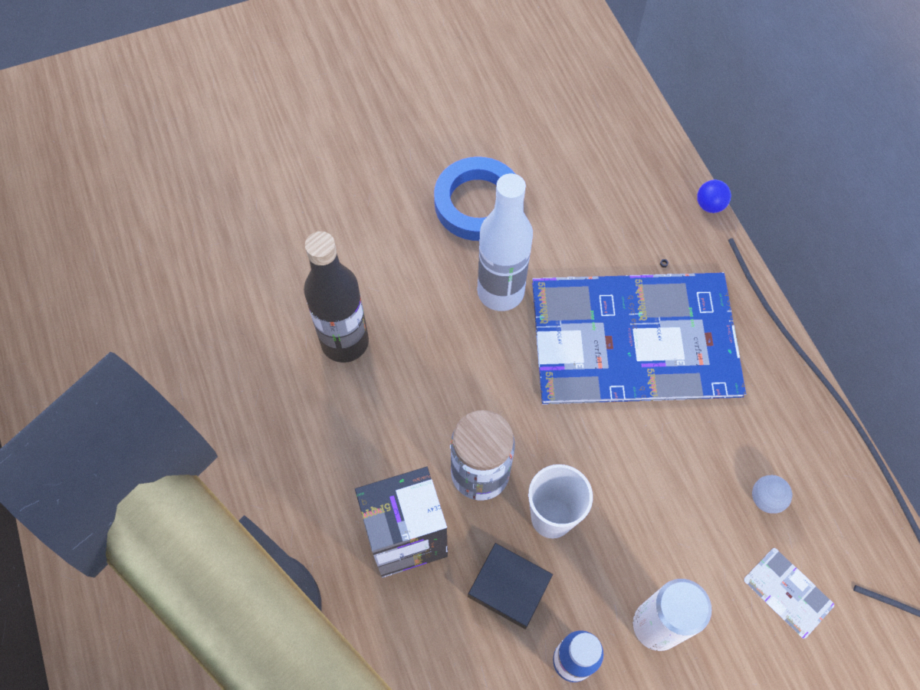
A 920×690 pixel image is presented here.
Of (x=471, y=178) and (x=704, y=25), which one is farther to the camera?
(x=704, y=25)

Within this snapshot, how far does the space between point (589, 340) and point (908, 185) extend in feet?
1.609

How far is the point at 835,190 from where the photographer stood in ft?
4.521

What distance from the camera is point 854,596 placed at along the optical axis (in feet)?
3.325

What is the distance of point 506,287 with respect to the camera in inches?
43.39

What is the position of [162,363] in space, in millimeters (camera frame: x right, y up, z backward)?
(-364, -22, -1126)

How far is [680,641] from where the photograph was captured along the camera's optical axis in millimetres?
913

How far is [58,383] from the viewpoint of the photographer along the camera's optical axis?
1.113 metres

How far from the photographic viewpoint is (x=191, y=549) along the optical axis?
0.477 meters

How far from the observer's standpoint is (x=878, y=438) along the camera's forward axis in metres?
1.494

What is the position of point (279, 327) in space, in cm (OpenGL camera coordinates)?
(-22.5, 2.1, -114.6)

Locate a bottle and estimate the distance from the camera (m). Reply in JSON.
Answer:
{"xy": [334, 301], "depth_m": 0.992}

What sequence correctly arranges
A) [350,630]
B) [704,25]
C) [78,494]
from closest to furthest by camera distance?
[78,494]
[350,630]
[704,25]

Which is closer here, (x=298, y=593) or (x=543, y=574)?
(x=298, y=593)

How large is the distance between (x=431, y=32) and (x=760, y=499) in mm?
801

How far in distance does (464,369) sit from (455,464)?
17.5 cm

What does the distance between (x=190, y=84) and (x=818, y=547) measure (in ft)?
3.353

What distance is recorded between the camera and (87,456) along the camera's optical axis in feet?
1.531
